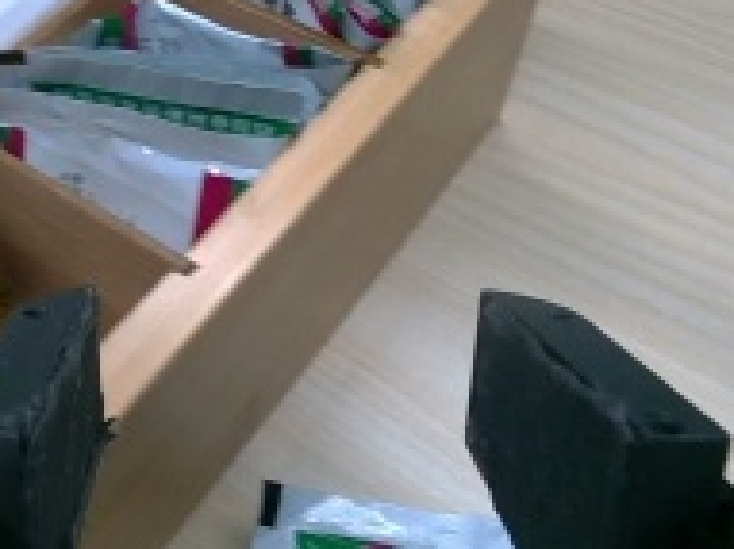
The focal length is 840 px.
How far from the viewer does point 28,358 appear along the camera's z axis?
0.077 metres

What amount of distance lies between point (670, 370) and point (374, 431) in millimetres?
83

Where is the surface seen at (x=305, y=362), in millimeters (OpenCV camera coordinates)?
(-17, 24, 225)

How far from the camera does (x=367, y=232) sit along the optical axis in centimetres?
21.3

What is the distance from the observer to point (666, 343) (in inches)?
9.71

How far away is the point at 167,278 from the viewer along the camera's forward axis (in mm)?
150

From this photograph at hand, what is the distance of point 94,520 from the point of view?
145 mm

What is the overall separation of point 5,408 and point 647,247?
0.229 m

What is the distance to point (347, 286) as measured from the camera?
0.223m

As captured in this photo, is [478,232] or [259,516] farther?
[478,232]

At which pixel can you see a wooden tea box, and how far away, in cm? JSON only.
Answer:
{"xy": [305, 247], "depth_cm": 17.7}

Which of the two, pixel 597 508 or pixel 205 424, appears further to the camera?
pixel 205 424

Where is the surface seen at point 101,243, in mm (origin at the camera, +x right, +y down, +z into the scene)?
(-53, -6, 162)

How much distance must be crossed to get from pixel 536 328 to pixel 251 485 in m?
0.132

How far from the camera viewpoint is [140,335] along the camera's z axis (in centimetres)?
14.3

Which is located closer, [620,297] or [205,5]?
[205,5]

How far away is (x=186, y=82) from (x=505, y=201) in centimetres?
12.5

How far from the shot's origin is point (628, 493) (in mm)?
74
